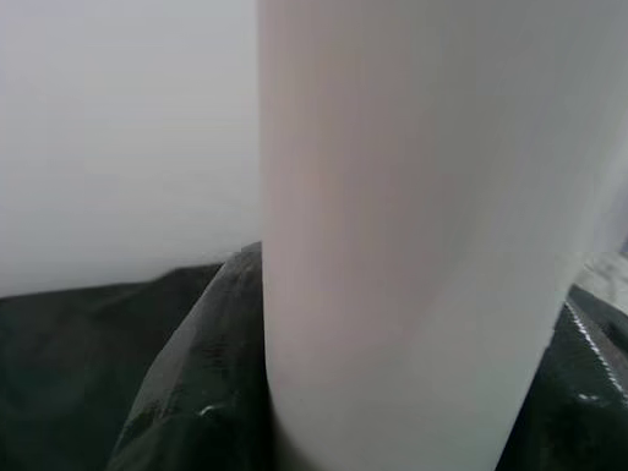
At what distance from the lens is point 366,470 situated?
0.060 m

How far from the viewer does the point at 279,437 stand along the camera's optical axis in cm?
6.4

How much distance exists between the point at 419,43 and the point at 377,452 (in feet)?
0.149

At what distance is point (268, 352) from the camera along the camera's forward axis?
6.4 cm

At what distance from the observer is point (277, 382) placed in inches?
2.44

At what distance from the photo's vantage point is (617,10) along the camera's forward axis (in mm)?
44

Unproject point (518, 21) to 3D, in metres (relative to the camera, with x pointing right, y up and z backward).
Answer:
(0.019, 0.019, -0.044)

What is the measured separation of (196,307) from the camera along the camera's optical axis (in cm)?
7.2

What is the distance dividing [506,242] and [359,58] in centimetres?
2.6

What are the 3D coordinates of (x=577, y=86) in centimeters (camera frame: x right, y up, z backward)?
(2.6, 1.5, -4.7)

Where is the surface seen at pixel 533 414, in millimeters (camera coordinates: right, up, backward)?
(27, -22, -61)

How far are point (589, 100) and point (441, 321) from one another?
0.090 ft

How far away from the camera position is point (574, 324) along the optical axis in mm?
65

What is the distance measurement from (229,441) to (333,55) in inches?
1.73

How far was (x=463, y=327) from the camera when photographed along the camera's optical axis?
0.055m

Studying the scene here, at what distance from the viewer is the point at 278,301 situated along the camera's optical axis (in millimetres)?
59

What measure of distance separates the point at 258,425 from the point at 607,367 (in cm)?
4.4
